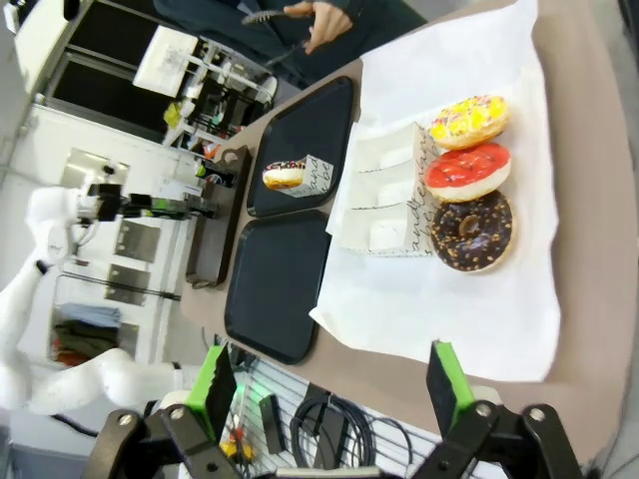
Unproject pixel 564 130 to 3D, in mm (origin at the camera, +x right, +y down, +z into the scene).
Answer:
(254, -121, 302)

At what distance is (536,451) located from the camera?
0.241ft

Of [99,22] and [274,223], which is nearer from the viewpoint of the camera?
[274,223]

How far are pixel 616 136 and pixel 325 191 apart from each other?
0.456m

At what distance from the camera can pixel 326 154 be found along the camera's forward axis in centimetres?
63.6

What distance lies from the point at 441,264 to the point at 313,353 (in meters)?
0.259

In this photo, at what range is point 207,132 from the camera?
2.991 metres

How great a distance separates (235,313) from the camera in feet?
2.517

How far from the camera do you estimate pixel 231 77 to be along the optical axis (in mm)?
2939

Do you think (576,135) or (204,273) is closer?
(576,135)

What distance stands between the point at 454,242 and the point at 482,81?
211mm

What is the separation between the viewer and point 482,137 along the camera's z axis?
0.333 meters

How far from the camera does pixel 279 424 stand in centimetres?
81.8

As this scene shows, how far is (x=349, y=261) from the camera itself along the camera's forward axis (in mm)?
484

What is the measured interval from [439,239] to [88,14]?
493.7cm

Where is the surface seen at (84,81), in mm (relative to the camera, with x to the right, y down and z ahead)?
(-2726, -1911, 3237)

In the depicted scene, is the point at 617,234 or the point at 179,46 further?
the point at 179,46

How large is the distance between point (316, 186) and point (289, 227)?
0.116 meters

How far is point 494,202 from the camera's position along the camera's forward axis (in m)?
0.327

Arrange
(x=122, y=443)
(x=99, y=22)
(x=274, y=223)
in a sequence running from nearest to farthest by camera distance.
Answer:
(x=122, y=443)
(x=274, y=223)
(x=99, y=22)

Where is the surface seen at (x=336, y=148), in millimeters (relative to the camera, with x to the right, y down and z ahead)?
(29, -172, 615)

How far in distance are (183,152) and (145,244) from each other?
3.894ft

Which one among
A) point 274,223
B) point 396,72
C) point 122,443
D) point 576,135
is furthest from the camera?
point 274,223
